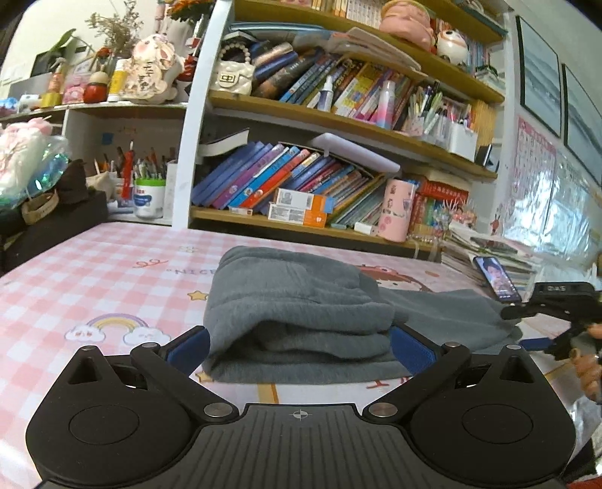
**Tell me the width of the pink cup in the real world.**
8.0 cm.

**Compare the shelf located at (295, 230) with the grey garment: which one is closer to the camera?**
The grey garment.

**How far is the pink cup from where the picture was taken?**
69.5 cm.

